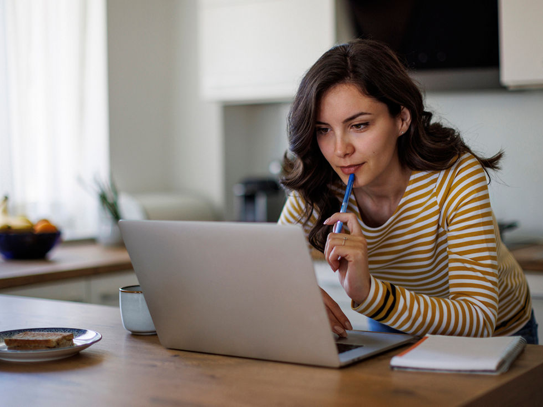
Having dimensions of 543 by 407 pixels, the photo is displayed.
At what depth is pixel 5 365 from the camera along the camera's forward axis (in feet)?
3.36

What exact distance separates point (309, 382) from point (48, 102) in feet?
7.88

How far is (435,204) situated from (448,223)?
53 mm

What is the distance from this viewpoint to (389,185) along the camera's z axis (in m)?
1.46

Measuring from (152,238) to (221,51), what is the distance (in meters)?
2.12

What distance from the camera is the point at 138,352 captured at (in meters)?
1.09

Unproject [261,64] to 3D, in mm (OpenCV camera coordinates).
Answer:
(-41, -587, 2926)

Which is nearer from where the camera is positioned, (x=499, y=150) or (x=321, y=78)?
(x=321, y=78)

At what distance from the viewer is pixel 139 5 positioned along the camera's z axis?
3.24m

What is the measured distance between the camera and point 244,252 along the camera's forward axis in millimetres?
944

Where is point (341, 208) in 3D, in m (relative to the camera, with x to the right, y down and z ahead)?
(0.14, 0.01, 1.40)

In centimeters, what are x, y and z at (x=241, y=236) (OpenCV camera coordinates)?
(-4, 4, 94)

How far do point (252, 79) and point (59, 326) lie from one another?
6.08ft

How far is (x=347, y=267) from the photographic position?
112 cm

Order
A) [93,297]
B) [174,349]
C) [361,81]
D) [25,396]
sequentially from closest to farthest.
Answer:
1. [25,396]
2. [174,349]
3. [361,81]
4. [93,297]

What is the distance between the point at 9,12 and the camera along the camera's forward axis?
9.15ft

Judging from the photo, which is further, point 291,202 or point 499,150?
point 499,150

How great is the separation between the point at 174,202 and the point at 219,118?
1.53 feet

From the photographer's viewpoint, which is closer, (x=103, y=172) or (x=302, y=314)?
(x=302, y=314)

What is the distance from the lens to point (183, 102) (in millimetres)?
3399

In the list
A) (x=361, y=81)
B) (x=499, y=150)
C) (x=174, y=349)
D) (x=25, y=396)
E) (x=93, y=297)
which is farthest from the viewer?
(x=499, y=150)

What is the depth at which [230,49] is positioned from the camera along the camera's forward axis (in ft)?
9.86

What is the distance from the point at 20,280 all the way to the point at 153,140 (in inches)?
53.8
